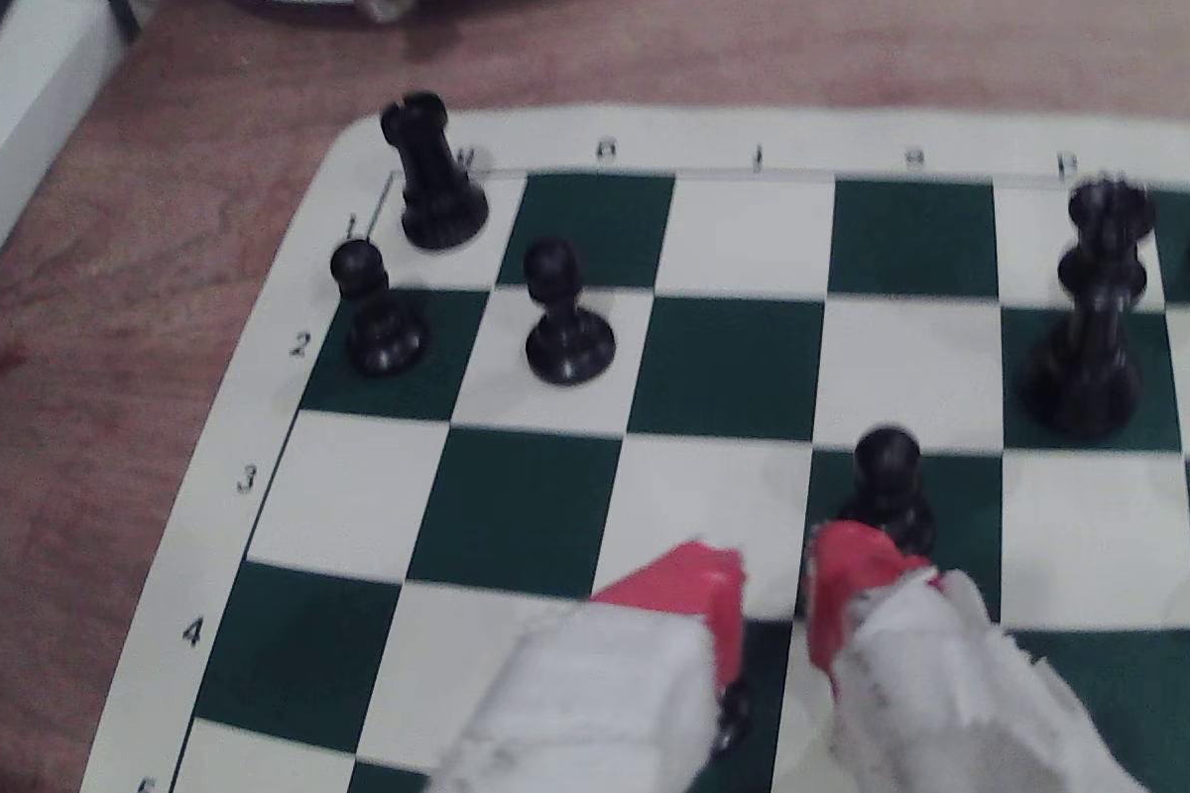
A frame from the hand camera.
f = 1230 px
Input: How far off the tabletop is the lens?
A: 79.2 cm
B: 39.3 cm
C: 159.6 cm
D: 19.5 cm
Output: D
